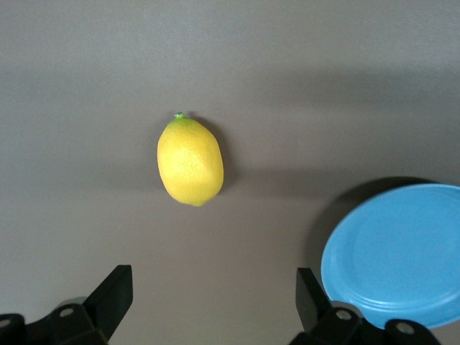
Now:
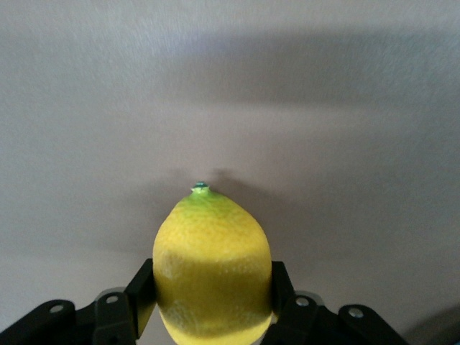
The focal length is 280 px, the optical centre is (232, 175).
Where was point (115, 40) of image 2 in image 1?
[146, 23]
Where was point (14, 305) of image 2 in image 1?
[75, 194]
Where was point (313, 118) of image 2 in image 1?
[250, 65]
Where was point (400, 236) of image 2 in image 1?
[308, 138]
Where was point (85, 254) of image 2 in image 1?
[122, 155]
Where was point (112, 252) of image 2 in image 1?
[138, 153]
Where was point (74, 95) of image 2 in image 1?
[122, 53]
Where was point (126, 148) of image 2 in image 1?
[150, 84]
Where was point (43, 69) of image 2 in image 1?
[107, 39]
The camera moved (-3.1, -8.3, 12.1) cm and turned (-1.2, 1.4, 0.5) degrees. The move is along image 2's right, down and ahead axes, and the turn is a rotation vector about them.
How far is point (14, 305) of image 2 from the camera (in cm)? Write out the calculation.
Match in image 1: (75, 194)
Lens distortion: small
Without the rotation = (75, 194) rotated by (1.2, -1.4, -0.5) degrees = (66, 190)
Parallax in y = 190 − 305 = -115 px
Pixels from centre = 190 − 175 = 15 px
Depth = (focal length × move down − pixels from centre × move ahead) ÷ parallax = (280 × (-8.3) − 15 × 12.1) ÷ (-115) = (-2324 − 181.5) ÷ (-115) = -2505.5 ÷ (-115) = 21.8 cm
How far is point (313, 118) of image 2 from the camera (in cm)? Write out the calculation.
Match in image 1: (250, 65)
Lens distortion: small
Without the rotation = (250, 65) rotated by (1.2, -1.4, -0.5) degrees = (242, 58)
Parallax in x = 242 − 313 = -71 px
Pixels from centre = 242 − 232 = 10 px
Depth = (focal length × move right − pixels from centre × move ahead) ÷ parallax = (280 × (-3.1) − 10 × 12.1) ÷ (-71) = (-868 − 121) ÷ (-71) = -989 ÷ (-71) = 13.9 cm
